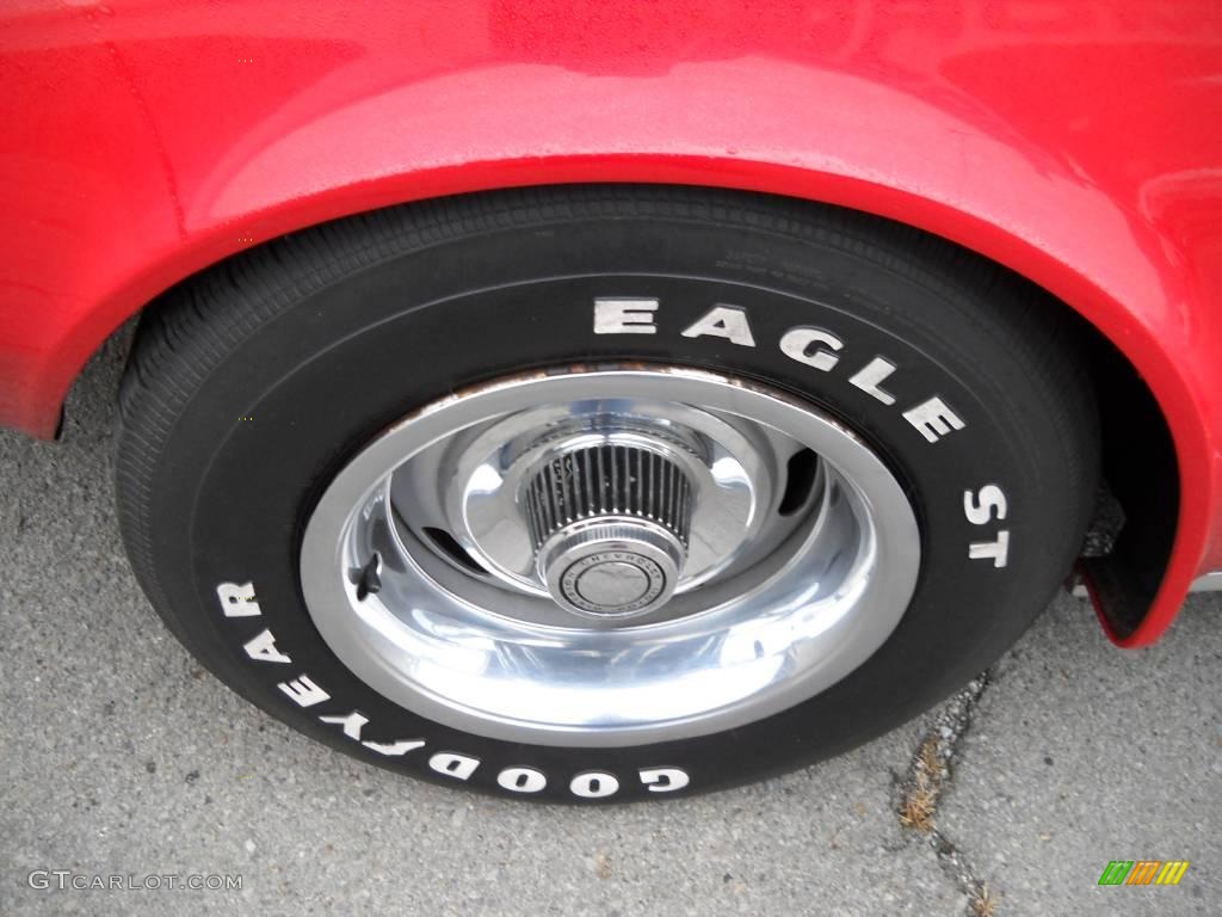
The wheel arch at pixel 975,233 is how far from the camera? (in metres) 1.044m
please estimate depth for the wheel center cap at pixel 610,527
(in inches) 49.9in
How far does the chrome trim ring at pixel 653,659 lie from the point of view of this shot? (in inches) 56.0in
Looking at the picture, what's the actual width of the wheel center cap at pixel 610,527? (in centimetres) 11.1cm
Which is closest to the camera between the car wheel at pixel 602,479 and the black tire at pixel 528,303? the black tire
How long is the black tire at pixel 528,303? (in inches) 23.9in
